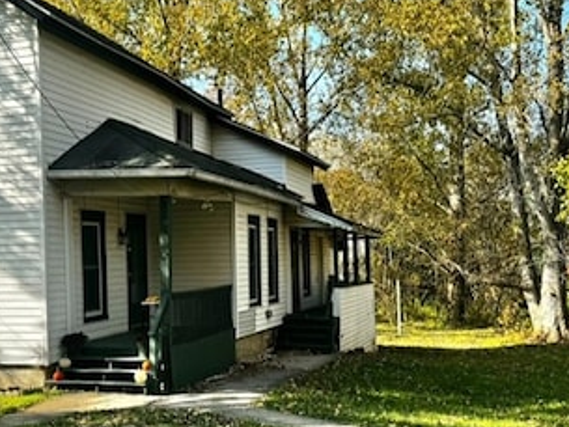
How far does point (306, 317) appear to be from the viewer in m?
18.6

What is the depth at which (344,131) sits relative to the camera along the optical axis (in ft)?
110

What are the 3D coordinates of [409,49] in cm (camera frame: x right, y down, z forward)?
(360, -481, 2386)

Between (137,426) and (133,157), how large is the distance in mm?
4535

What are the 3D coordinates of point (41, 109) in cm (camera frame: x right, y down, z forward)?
(-370, -160, 1142)

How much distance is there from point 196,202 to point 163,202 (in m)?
3.48

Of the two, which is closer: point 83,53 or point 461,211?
point 83,53

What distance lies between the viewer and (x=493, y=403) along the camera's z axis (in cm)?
1220

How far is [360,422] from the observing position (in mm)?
9403

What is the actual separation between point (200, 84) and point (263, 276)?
12.5 meters

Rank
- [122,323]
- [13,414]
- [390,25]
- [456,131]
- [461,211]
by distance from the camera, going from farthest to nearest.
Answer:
1. [461,211]
2. [456,131]
3. [390,25]
4. [122,323]
5. [13,414]

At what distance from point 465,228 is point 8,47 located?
23.0 m

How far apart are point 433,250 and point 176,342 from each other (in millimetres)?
21524

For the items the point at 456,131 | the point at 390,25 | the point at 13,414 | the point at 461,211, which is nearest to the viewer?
the point at 13,414

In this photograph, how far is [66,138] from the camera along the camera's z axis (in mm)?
12103

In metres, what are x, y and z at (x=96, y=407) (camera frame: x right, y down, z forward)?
(-2.55, 2.63, 10.00)

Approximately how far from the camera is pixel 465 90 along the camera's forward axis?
73.1 ft

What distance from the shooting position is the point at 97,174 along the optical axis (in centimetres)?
1120

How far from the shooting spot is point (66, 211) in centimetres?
1186

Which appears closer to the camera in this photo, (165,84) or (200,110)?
(165,84)

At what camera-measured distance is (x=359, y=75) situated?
24872mm

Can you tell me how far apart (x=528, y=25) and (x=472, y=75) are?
6.26ft
